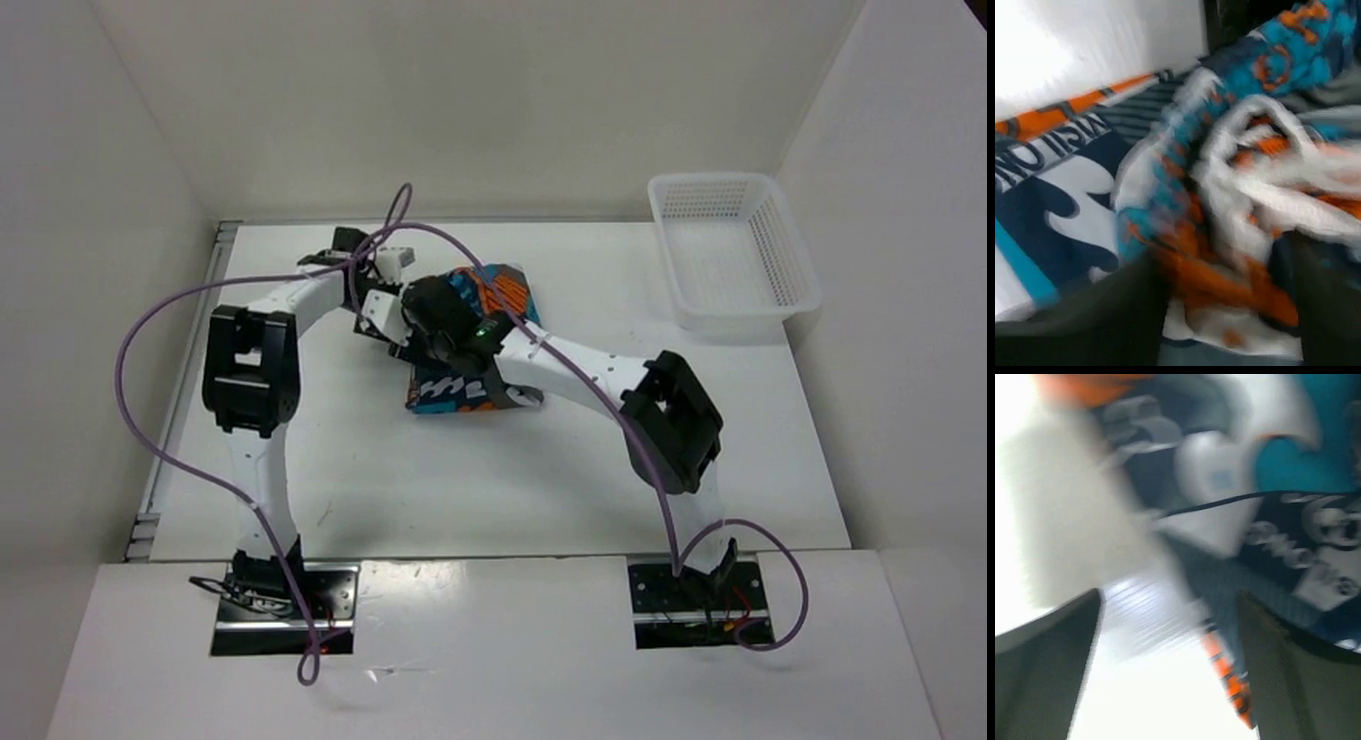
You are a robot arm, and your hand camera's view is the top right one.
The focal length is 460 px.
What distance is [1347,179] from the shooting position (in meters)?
0.12

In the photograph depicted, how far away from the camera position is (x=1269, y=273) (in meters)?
0.12

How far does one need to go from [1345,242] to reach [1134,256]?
58mm

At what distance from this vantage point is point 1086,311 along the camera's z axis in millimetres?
81

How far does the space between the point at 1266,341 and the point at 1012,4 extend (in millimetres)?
194

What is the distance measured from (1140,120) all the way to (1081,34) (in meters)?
0.05

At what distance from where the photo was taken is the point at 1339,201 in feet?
0.39

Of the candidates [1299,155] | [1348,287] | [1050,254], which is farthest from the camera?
[1050,254]

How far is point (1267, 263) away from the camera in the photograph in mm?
124

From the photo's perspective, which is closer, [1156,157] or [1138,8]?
[1156,157]

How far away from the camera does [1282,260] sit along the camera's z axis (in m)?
0.12

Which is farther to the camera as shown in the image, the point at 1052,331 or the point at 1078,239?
the point at 1078,239

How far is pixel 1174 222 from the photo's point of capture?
0.429 feet

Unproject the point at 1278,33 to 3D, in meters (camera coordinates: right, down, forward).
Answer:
(0.030, -0.045, 0.135)

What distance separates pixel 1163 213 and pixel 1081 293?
0.137ft

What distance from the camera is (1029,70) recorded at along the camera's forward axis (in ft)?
0.77

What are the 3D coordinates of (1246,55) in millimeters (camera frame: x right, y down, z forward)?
(20, -38, 135)

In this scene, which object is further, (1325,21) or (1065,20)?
(1065,20)

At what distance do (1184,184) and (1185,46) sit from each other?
144 mm

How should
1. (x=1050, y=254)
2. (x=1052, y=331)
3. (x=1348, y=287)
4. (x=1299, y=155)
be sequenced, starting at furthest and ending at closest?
(x=1050, y=254) > (x=1299, y=155) > (x=1348, y=287) > (x=1052, y=331)

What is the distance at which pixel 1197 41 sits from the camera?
0.846ft

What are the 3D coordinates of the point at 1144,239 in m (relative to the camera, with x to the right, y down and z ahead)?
(-0.009, 0.016, 0.129)
